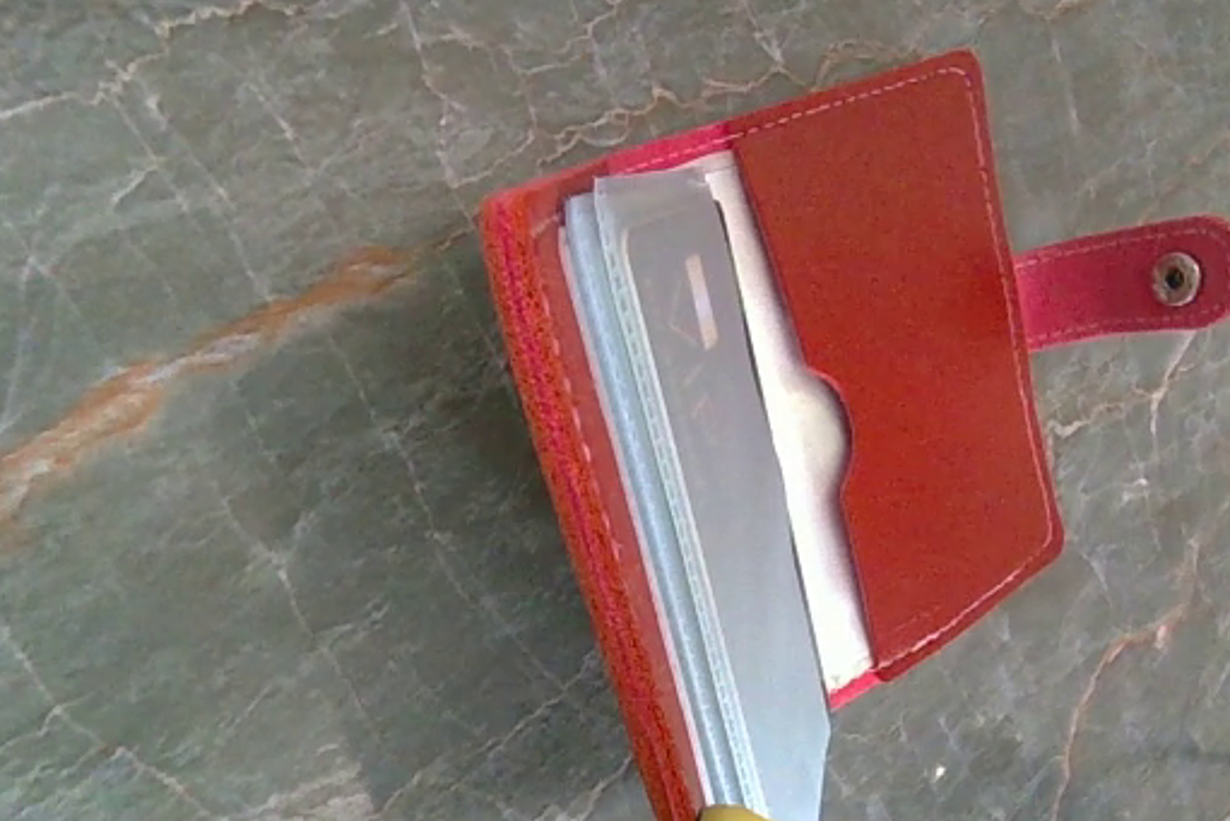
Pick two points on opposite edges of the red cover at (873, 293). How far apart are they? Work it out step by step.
True span ≈ 10.3 cm
Opposite edges: (809, 98), (978, 615)
Span in the image = sqrt((978 - 809)^2 + (615 - 98)^2) = 544 px
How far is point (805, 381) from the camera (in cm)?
15.8
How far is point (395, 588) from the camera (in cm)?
12.7
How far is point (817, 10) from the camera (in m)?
0.16
